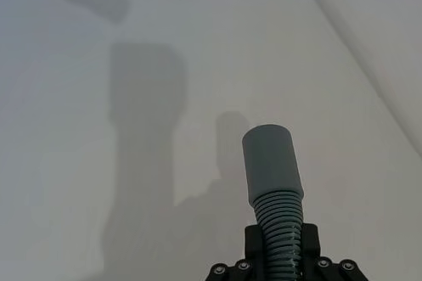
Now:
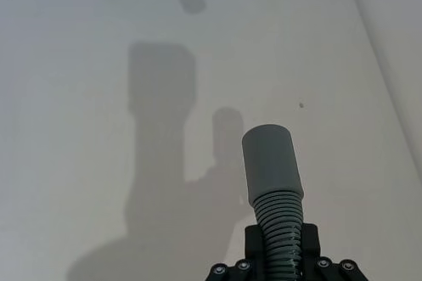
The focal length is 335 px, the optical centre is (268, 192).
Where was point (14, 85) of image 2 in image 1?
out of view
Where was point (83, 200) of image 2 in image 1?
out of view
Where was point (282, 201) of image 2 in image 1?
moved
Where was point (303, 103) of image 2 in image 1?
[248, 124]
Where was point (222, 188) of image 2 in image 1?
[160, 280]
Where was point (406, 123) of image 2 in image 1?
[384, 106]
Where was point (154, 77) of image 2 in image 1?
[19, 161]
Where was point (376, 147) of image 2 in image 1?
[355, 149]
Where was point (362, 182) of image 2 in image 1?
[349, 198]
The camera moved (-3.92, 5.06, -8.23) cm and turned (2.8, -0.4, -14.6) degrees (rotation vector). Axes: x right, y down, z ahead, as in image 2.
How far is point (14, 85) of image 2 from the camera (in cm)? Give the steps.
Match in image 1: out of view, so can't triangulate
Depth ≈ 22.7 cm
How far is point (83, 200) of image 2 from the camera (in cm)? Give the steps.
Match in image 1: out of view, so can't triangulate
Depth ≈ 23.7 cm
